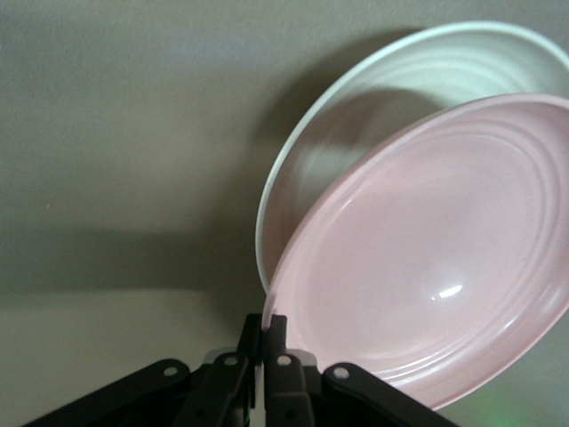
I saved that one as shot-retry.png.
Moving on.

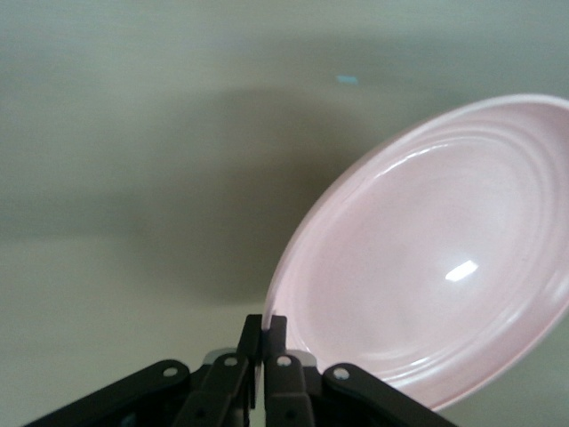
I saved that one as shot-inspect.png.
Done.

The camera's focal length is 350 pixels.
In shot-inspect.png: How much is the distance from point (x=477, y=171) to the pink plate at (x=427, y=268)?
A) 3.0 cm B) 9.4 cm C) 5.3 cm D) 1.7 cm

C) 5.3 cm

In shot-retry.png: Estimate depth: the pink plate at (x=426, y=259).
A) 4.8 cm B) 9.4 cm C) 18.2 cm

C) 18.2 cm

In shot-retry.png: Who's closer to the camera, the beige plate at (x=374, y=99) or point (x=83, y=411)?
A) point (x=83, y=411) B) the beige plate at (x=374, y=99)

A) point (x=83, y=411)

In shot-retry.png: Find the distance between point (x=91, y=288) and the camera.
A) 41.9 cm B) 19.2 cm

B) 19.2 cm

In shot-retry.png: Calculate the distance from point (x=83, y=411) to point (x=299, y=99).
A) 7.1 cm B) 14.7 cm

B) 14.7 cm

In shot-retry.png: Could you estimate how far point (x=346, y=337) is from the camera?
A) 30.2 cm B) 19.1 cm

B) 19.1 cm

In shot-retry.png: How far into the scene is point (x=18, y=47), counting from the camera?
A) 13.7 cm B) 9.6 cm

A) 13.7 cm

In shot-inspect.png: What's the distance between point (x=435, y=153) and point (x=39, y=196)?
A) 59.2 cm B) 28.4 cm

B) 28.4 cm

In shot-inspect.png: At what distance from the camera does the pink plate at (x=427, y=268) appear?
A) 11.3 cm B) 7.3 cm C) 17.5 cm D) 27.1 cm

C) 17.5 cm

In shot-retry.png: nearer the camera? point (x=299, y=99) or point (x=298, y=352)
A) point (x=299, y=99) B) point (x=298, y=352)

B) point (x=298, y=352)

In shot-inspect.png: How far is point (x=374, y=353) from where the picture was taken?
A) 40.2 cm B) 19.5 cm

B) 19.5 cm

